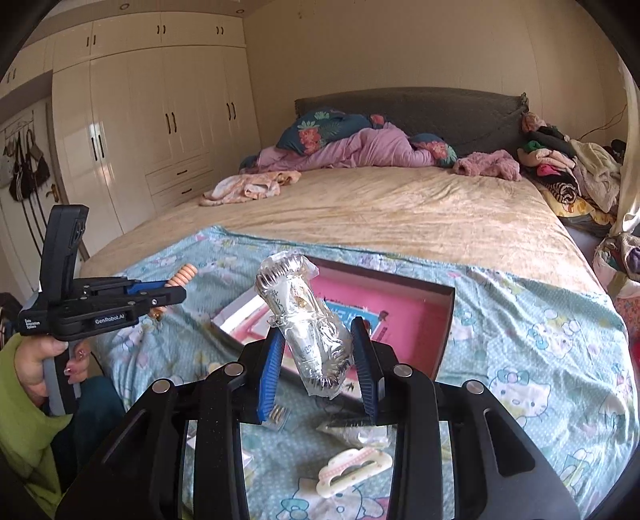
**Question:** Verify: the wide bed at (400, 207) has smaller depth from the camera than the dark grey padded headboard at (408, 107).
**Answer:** Yes

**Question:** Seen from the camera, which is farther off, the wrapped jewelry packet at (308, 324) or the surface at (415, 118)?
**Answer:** The surface at (415, 118)

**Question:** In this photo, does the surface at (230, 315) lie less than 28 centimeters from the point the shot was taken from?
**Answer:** No

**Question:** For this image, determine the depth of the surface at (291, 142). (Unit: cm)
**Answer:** Approx. 138.7 centimeters

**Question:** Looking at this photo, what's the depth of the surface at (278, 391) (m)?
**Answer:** Approx. 0.262 meters

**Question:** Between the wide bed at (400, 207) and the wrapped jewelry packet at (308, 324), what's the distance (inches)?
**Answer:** Approx. 28.9 inches

